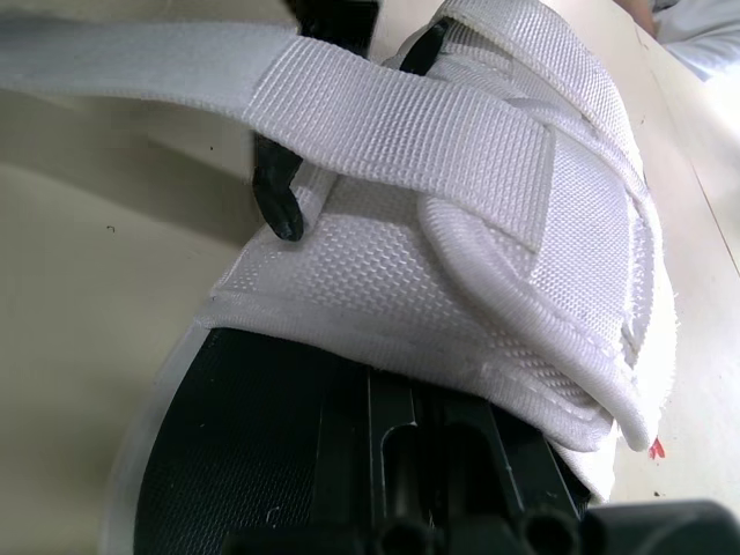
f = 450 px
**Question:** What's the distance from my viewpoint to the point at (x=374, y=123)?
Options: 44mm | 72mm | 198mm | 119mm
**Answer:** 72mm

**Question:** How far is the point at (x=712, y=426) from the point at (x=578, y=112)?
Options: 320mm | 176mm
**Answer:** 176mm

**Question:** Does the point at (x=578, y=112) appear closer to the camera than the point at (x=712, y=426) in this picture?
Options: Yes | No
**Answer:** Yes

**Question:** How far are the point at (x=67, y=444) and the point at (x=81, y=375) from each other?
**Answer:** 12mm

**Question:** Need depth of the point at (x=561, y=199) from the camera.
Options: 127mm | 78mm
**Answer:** 78mm

